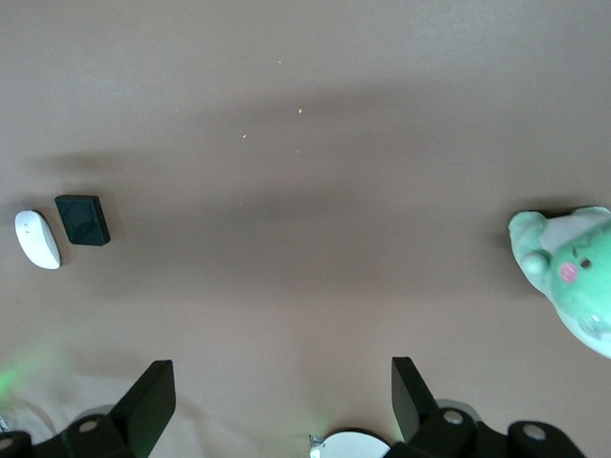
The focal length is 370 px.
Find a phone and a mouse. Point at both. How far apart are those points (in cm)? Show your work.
Phone: pixel (82, 218), depth: about 58.3 cm
Mouse: pixel (37, 239), depth: about 62.9 cm
Difference in the image plane: about 11.1 cm
Depth difference = 62.9 - 58.3 = 4.6 cm
Straight-line distance = sqrt(difference in the image plane^2 + depth difference^2) = sqrt(11.1^2 + 4.6^2) = 12.0 cm
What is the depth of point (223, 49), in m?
0.44
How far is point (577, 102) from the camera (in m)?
0.38
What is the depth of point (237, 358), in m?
0.66
